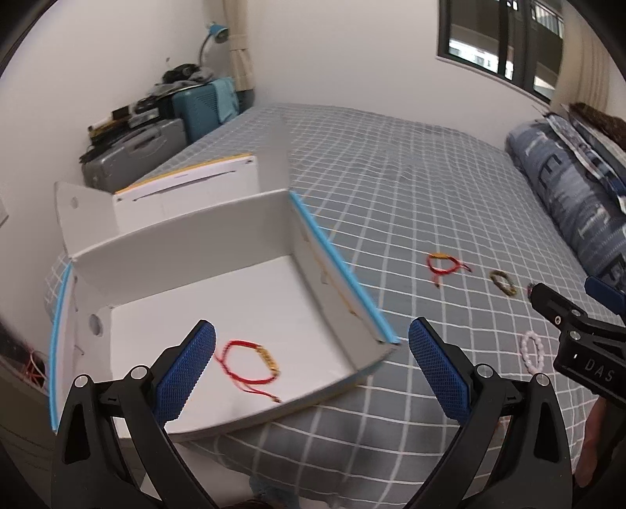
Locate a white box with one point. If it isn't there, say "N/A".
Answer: column 188, row 251
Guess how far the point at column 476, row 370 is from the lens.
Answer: 6.2 centimeters
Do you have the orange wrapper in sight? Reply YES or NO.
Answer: NO
